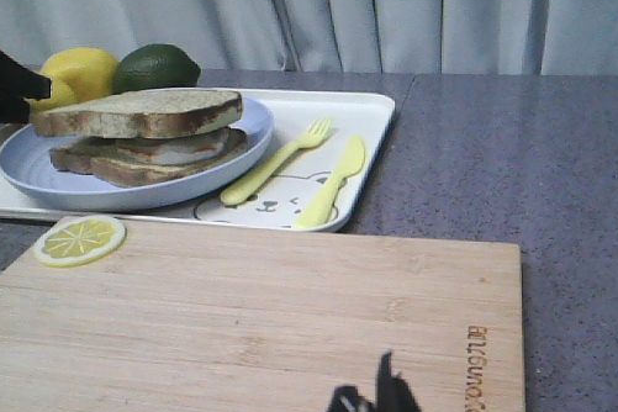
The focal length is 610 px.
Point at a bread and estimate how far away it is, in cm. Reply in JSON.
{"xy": [160, 111], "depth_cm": 45.3}
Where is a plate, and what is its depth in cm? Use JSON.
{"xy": [24, 154], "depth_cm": 51.6}
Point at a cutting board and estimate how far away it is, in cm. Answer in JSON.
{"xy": [152, 381], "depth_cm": 31.0}
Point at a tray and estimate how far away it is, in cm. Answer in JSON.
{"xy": [363, 114], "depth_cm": 60.7}
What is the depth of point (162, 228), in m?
0.427
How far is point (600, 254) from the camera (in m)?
0.407
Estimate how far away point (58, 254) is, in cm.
40.1
